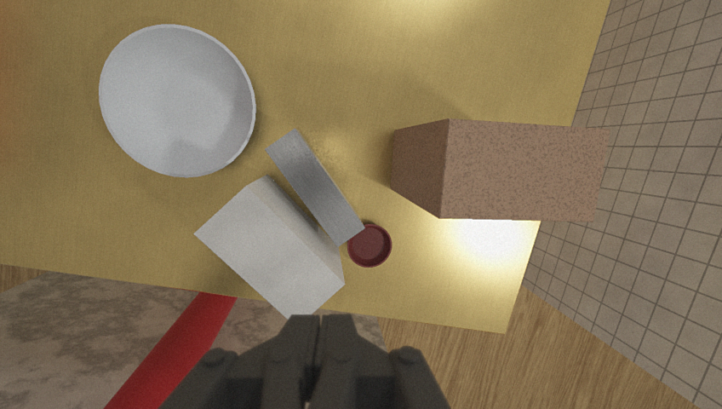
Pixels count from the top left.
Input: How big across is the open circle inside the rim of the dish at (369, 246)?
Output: about 5.1 cm
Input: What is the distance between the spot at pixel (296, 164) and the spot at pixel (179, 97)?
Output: about 15.3 cm
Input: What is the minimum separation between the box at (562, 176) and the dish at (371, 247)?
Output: about 4.5 cm
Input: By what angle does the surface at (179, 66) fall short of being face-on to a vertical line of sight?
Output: about 30 deg
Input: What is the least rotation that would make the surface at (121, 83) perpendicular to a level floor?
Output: about 37 deg
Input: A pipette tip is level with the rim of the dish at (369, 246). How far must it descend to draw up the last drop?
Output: about 1.0 cm
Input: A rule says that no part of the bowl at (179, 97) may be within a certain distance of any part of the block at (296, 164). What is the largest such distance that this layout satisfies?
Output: about 2.1 cm
